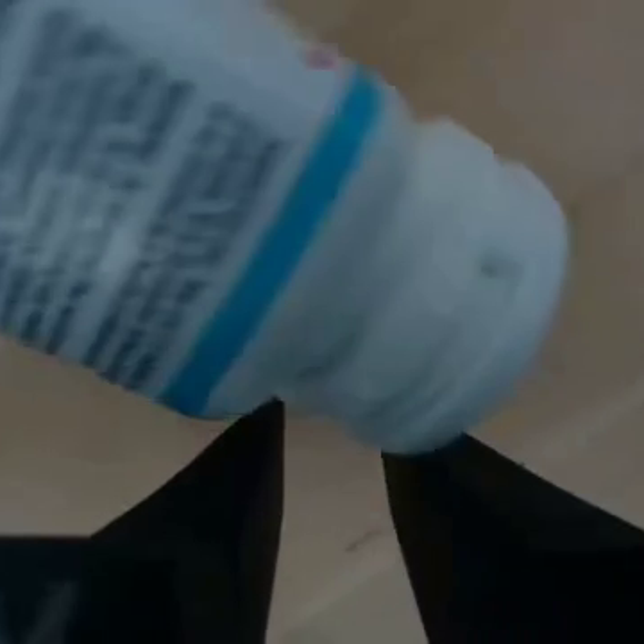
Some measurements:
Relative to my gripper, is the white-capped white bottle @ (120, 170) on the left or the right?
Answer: Left, that's it.
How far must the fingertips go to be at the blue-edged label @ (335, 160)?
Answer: 63 mm away.
